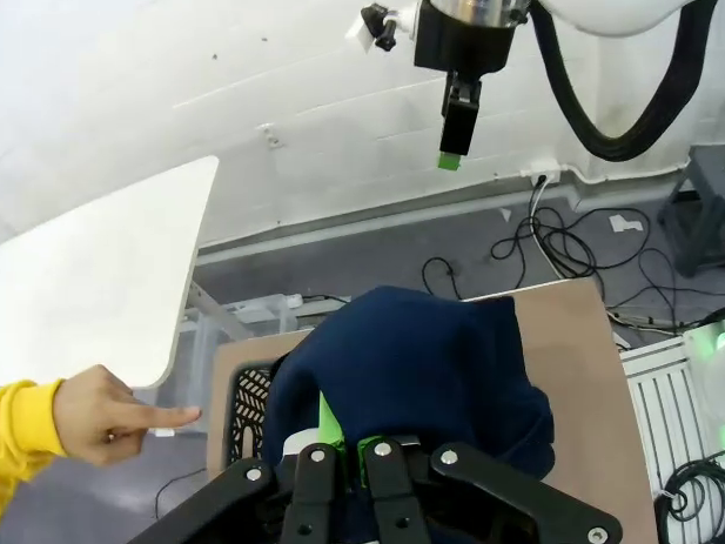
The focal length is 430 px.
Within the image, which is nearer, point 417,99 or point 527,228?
point 417,99

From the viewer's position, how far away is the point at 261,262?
76.65 inches

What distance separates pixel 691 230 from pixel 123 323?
1.85 metres

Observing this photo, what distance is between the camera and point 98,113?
133.2 cm

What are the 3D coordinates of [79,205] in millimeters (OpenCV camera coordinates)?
(-1377, -331, 1736)

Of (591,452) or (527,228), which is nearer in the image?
(591,452)

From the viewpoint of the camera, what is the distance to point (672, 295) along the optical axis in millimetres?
1291

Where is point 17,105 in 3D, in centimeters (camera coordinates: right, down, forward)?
(-140.0, -68.6, 121.4)

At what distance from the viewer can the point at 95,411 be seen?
0.33 m

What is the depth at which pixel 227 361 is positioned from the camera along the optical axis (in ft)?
2.12

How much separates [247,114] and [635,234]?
156.4cm

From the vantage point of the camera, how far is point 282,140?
5.009 feet

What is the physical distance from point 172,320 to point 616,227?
160.9 cm

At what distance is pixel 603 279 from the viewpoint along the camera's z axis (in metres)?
1.42

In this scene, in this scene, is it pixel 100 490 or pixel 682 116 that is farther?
pixel 100 490

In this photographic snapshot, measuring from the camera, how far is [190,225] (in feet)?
2.83

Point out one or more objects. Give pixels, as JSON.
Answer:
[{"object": "navy cloth", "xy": [420, 368]}]

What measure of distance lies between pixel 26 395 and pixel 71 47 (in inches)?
53.13
